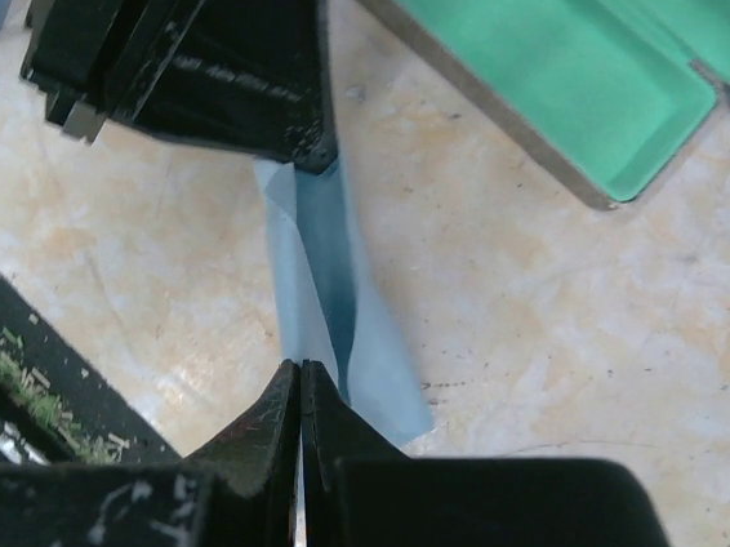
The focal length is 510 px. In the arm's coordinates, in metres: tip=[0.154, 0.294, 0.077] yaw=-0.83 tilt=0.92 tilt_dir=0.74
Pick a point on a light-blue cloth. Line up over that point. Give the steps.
Light-blue cloth: pixel (335, 321)
Where the gripper would land: (306, 355)
Gap right in the picture: about 0.012 m
Gap up in the picture: about 0.015 m
Picture right, in the arm's axes = (cos(yaw), sin(yaw)) = (cos(-0.83), sin(-0.83)) = (0.675, -0.738)
Picture up, in the arm's axes = (-sin(yaw), cos(yaw)) = (0.738, 0.675)
Move = gap right * picture right + gap up * picture up = 0.012 * (0.675, -0.738) + 0.015 * (0.738, 0.675) = (0.019, 0.001) m
Goal = tip + move = (0.154, 0.294) + (0.019, 0.001) = (0.173, 0.295) m
Distance to move = sqrt(0.019^2 + 0.001^2) = 0.019 m
Lined up before the move (within 0.02 m)? 0.019 < 0.02, so yes
